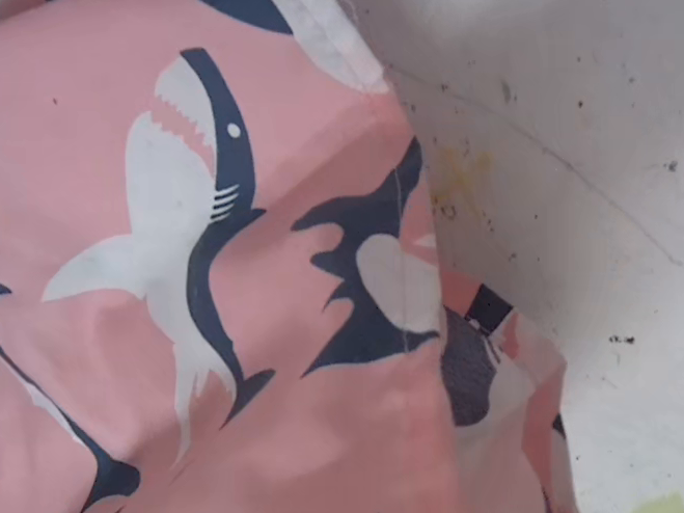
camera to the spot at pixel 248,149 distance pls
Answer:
0.224 m.
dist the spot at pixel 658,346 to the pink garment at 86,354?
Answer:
0.190 m.
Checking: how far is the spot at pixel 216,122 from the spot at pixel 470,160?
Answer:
0.079 m.
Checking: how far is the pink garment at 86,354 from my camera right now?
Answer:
0.259 m.
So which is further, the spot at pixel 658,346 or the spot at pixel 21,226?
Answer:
The spot at pixel 21,226.
